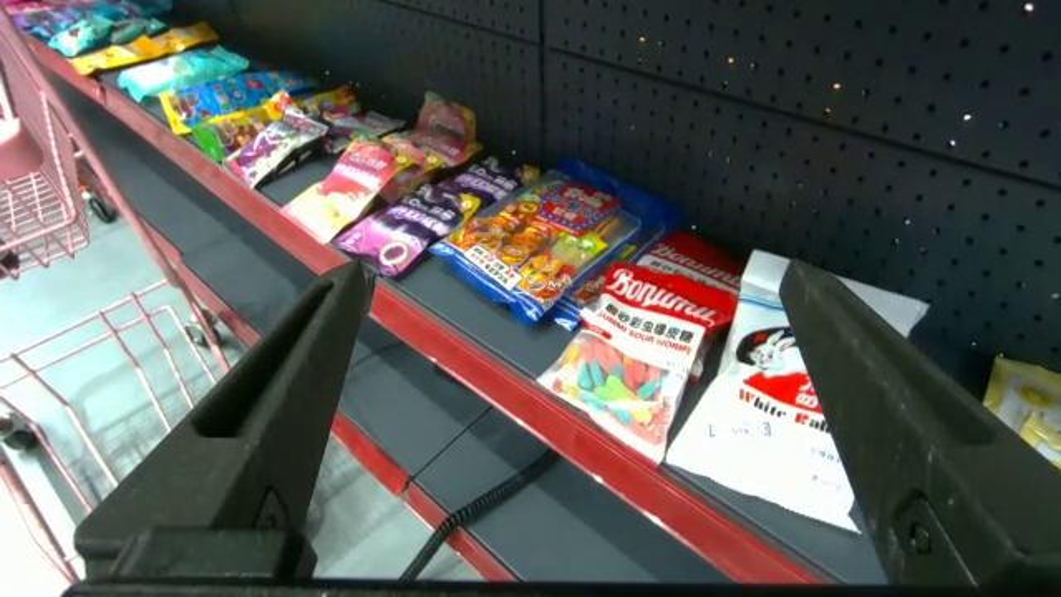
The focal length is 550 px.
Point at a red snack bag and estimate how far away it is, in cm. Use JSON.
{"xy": [617, 375], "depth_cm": 48.5}
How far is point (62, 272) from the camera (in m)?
1.371
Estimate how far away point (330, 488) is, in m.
1.002
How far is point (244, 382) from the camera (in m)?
0.088
